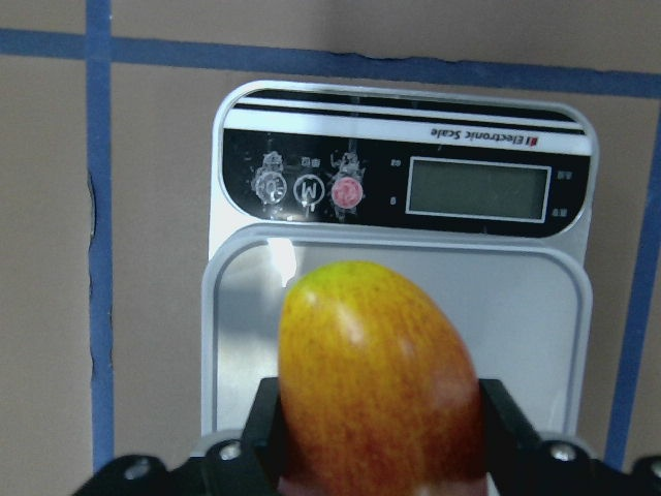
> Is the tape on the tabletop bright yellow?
No, the tape is blue.
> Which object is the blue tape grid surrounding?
The electronic scale
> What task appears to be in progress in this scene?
Weighing a piece of fruit
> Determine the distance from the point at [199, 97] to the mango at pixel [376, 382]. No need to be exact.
Roughly 5 inches.
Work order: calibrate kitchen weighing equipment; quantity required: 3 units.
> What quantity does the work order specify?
The work order specifies a quantity of 3 units.
